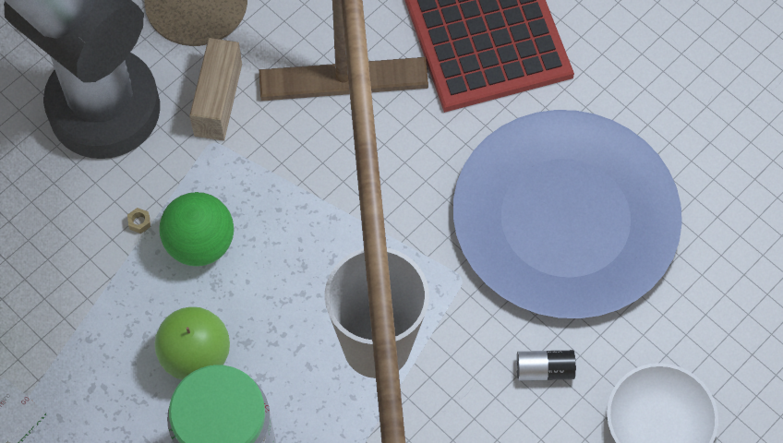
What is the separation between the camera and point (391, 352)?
1019 mm

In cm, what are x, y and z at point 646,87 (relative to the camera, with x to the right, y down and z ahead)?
(24.5, -12.9, 159.2)

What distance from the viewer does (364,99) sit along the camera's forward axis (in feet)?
3.574

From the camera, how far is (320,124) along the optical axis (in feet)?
5.160

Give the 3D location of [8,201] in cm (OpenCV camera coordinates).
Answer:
(-35.5, -1.8, 153.8)

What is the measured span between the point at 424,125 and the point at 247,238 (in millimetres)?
201

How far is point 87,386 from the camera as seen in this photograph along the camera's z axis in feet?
4.809

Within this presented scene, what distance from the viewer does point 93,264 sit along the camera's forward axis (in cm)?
151.3

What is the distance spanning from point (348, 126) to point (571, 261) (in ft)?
0.812

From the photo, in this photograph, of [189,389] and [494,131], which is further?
[494,131]

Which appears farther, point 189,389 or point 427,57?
point 427,57

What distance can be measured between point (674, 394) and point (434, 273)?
9.46 inches

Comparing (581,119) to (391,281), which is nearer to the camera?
(391,281)

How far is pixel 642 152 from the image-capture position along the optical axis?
5.072 feet

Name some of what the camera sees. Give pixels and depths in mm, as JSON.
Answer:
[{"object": "cup", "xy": [355, 307], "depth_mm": 1182}, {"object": "plate", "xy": [567, 214], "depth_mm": 1532}]

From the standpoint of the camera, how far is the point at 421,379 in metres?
1.471

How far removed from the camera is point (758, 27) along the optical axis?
161.9 centimetres

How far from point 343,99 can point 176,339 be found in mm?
304
